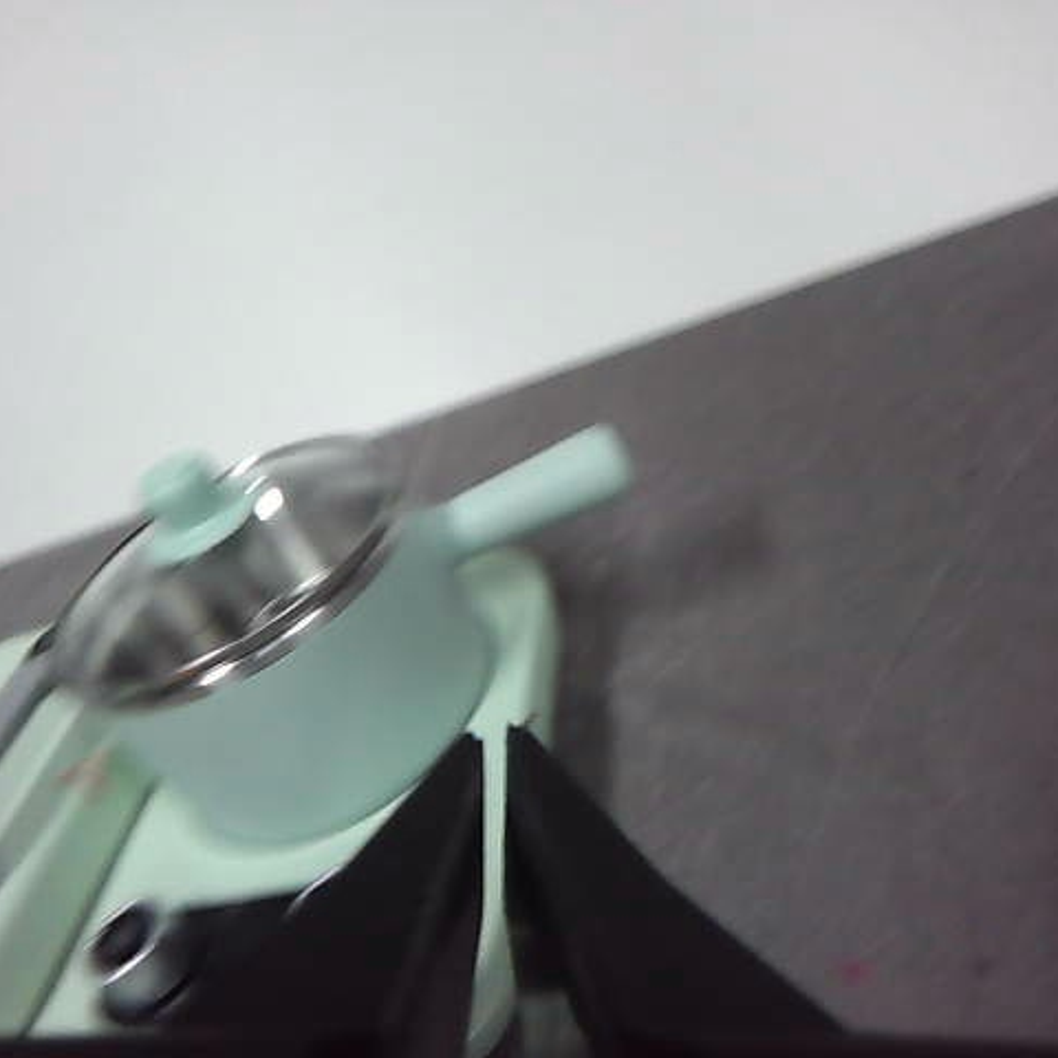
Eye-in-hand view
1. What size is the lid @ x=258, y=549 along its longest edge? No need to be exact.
About 15 centimetres.
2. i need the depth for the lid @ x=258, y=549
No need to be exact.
About 41 centimetres.
